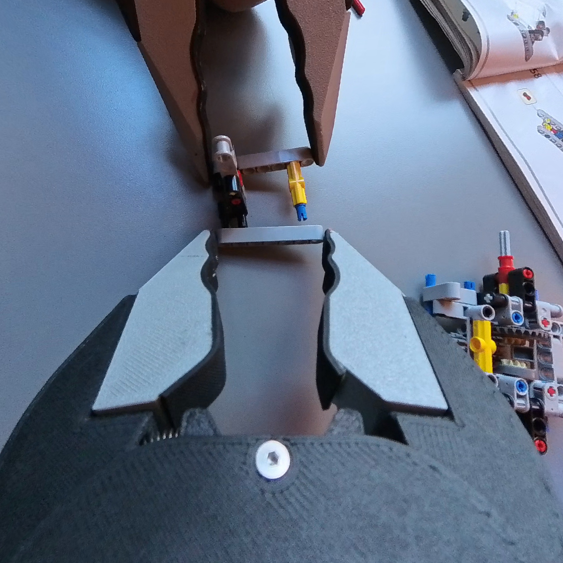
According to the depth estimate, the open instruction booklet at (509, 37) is 20cm from the camera.
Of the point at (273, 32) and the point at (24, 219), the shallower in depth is the point at (24, 219).
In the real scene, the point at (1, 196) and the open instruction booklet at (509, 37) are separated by 33cm, point to point.
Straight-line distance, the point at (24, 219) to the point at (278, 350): 14cm.
